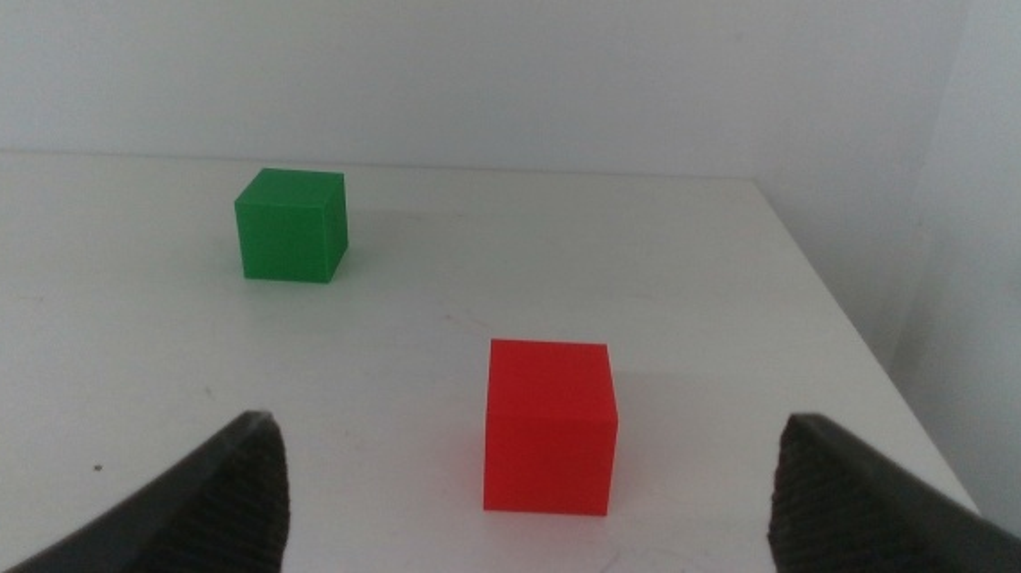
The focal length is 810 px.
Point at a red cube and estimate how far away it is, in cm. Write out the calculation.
Pixel: (549, 425)
Opposite edges: (547, 513), (555, 343)
Apparent span = sqrt((555 - 547)^2 + (513 - 343)^2) = 170 px
Physical span ≈ 6.9 cm
Depth = focal length * physical span / apparent span = 810 * 6.9 / 170 = 32.9 cm
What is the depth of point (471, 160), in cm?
64.2
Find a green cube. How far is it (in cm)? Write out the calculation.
Pixel: (292, 226)
Opposite edges: (291, 171), (291, 282)
Apparent span = 282 - 171 = 111 px
Physical span ≈ 6.9 cm
Depth = focal length * physical span / apparent span = 810 * 6.9 / 111 = 50.4 cm
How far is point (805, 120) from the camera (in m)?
0.630
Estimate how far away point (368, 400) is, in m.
0.388
